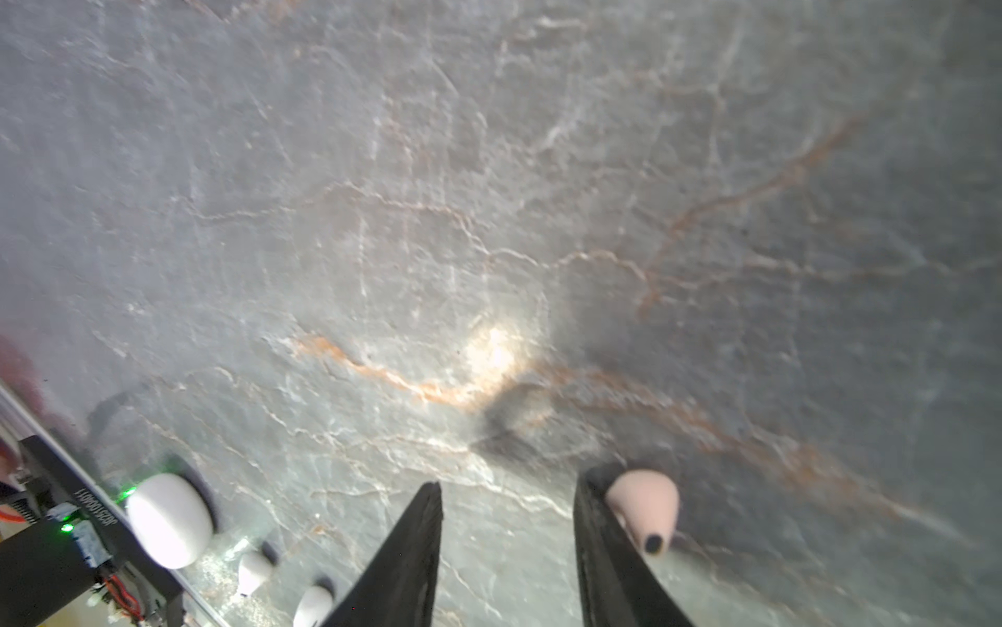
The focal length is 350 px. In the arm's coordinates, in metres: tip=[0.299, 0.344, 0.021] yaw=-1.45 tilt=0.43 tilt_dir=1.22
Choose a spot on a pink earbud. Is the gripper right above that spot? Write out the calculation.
Pink earbud: at (642, 497)
Where the gripper would land: (518, 481)
Gap right in the picture ≈ 0.033 m
Gap up in the picture ≈ 0.010 m (as if seen from straight overhead; perspective puts the point's pixel below the landing spot)
Picture right, in the arm's axes = (cos(yaw), sin(yaw)) = (cos(-1.45), sin(-1.45)) = (0.121, -0.993)
Picture up, in the arm's axes = (-sin(yaw), cos(yaw)) = (0.993, 0.121)
Move = gap right × picture right + gap up × picture up = 0.033 × (0.121, -0.993) + 0.010 × (0.993, 0.121) = (0.014, -0.032) m
New position = tip + move = (0.299, 0.344) + (0.014, -0.032) = (0.313, 0.312) m
Length of the move = √(0.014² + (-0.032)²) = 0.035 m
Lined up (within 0.02 m)? 0.035 ≥ 0.02, so no
